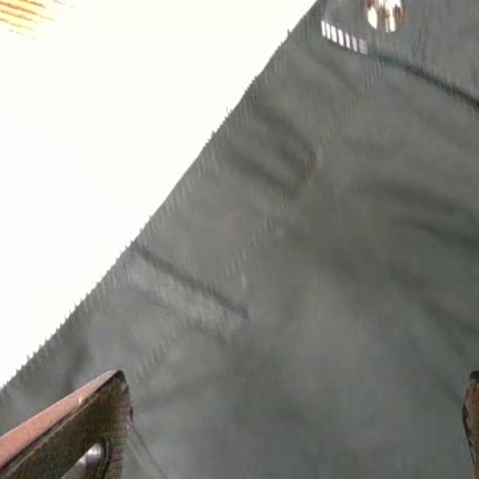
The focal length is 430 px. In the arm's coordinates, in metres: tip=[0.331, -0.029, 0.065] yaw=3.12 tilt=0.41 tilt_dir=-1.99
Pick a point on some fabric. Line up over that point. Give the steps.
Fabric: at (443, 237)
Where the gripper would land: (264, 305)
Error right in the picture ~ 0.079 m
Error up in the picture ~ 0.028 m
Picture right, in the arm's axes = (cos(yaw), sin(yaw)) = (cos(3.12), sin(3.12)) = (-1.000, 0.022)
Picture up, in the arm's axes = (-sin(yaw), cos(yaw)) = (-0.022, -1.000)
Move = error right * picture right + error up * picture up = 0.079 * (-1.000, 0.022) + 0.028 * (-0.022, -1.000) = (-0.080, -0.026) m
Target = tip + move = (0.331, -0.029) + (-0.080, -0.026) = (0.251, -0.055) m
Length of the move = sqrt((-0.080)**2 + (-0.026)**2) = 0.084 m
Lined up to begin with (within 0.02 m)? 0.084 >= 0.02, so no
